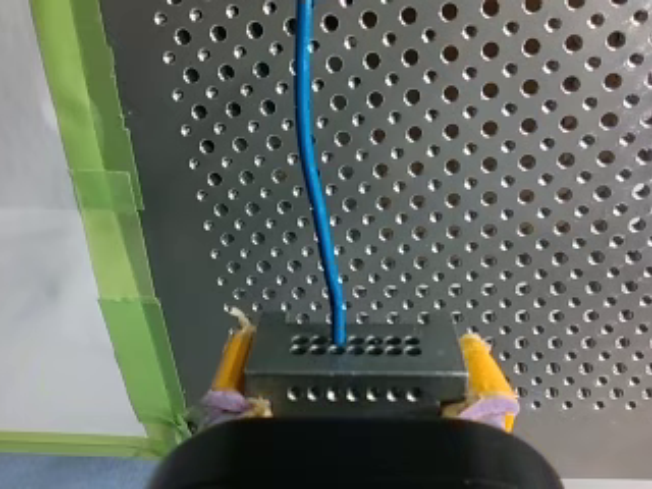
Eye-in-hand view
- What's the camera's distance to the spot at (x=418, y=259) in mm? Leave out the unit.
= 376
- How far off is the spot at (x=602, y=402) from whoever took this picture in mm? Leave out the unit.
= 398
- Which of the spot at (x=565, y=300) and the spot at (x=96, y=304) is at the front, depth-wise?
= spot at (x=565, y=300)
